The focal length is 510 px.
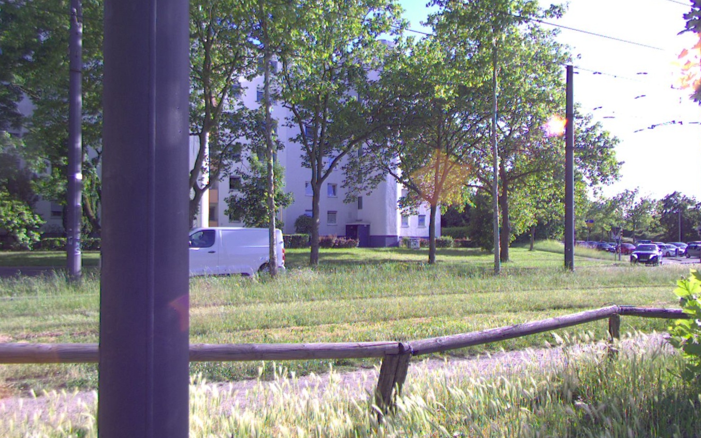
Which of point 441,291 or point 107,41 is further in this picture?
point 441,291

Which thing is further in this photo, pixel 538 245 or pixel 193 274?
pixel 538 245

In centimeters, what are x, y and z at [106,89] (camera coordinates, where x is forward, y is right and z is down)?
(186, -89, -45)

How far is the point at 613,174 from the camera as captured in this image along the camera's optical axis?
111ft

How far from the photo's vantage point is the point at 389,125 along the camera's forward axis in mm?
31677

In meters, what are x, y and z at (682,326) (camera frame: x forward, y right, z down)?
(4.49, 2.92, 0.92)

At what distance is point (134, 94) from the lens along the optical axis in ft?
5.90

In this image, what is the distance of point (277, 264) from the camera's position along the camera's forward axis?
1759cm

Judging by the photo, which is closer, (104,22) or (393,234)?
(104,22)

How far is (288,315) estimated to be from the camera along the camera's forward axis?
8402mm

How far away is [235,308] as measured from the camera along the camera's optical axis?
8498mm

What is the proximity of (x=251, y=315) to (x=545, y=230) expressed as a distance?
214 ft

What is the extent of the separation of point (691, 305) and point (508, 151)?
35.9 meters

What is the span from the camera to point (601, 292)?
39.5ft

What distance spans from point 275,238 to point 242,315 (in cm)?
948

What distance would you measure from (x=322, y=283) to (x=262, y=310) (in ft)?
13.7

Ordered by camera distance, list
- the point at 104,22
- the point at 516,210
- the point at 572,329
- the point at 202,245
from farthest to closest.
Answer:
the point at 516,210 → the point at 202,245 → the point at 572,329 → the point at 104,22

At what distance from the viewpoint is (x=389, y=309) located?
927 cm

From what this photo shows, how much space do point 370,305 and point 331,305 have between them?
2.81 ft

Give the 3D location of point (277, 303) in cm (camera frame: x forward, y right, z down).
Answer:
(1030, -148, 165)

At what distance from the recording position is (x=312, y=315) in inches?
333

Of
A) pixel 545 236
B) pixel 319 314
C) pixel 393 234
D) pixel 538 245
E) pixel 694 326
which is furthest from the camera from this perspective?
pixel 545 236

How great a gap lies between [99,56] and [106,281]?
32.5 ft
